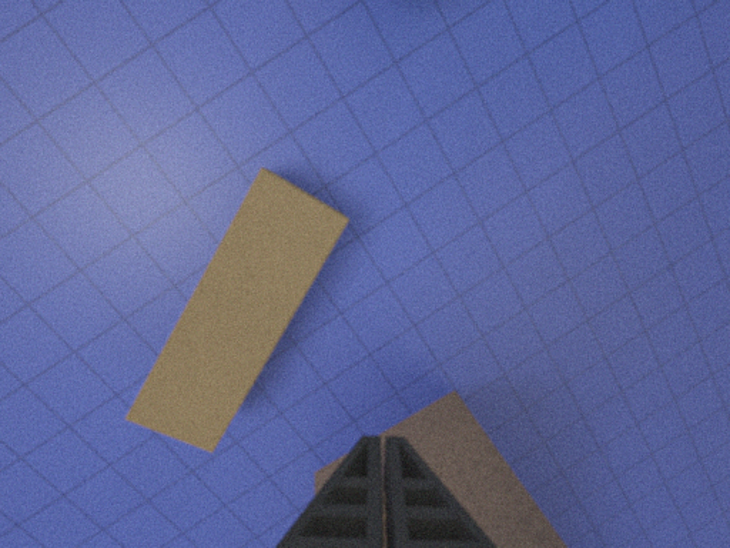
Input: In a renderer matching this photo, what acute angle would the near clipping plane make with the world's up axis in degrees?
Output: 74
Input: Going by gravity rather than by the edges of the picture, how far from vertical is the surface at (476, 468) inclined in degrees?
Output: 0
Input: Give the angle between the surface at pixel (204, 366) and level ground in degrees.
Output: 0
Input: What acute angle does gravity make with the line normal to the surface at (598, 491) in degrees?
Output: 0
